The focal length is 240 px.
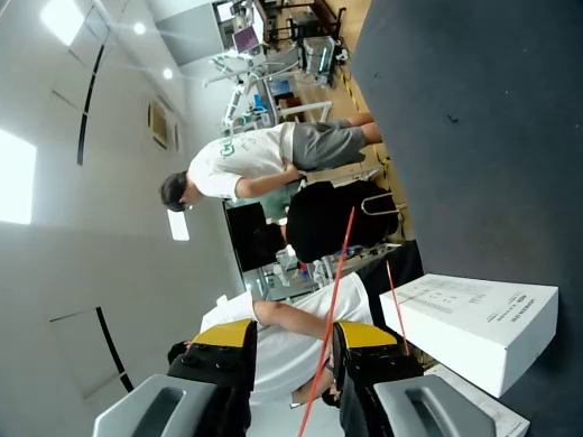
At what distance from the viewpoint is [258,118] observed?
10.591ft

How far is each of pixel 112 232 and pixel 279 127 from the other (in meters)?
1.896

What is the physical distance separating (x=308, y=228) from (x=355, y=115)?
78.1cm

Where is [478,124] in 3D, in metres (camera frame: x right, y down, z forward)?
(0.212, -0.108, 0.191)

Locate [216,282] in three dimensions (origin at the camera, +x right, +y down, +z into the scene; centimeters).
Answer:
(-146.0, 125.6, 434.4)

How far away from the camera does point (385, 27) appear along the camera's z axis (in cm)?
26.9

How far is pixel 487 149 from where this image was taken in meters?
0.190

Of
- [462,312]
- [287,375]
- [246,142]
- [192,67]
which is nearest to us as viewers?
[462,312]

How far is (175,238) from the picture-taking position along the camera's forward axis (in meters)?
3.196

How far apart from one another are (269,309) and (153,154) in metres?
3.248

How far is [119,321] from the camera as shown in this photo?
1537 mm

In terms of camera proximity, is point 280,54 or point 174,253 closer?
point 280,54

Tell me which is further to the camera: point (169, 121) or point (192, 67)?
point (192, 67)

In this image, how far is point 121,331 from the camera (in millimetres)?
1512

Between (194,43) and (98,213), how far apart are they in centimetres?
447.9

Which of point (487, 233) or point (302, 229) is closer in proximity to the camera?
point (487, 233)

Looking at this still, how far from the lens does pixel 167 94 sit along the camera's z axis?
11.869ft

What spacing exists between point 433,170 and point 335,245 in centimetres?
99.9

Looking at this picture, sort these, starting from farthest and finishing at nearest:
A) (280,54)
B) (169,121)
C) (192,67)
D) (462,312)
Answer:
(192,67) → (169,121) → (280,54) → (462,312)

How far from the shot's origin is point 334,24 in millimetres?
1648

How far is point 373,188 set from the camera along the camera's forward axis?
135.7cm

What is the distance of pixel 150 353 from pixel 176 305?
3.027ft

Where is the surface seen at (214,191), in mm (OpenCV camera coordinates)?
(-367, -131, 1083)
